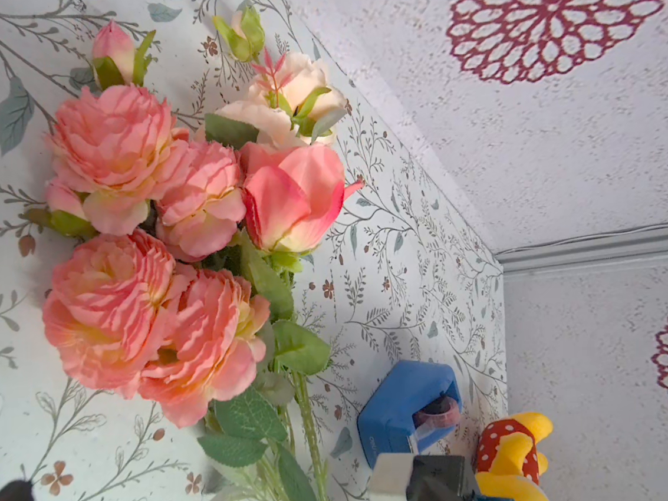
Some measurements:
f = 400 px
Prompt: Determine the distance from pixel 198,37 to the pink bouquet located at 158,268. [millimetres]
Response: I'd say 182 mm.

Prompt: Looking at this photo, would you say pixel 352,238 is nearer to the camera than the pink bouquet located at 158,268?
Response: No.

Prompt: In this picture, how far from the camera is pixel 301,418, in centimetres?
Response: About 28.9 cm.

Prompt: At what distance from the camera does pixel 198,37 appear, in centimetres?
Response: That's 27.0 cm.

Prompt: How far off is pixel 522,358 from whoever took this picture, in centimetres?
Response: About 79.2 cm.

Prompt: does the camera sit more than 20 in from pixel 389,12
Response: No.

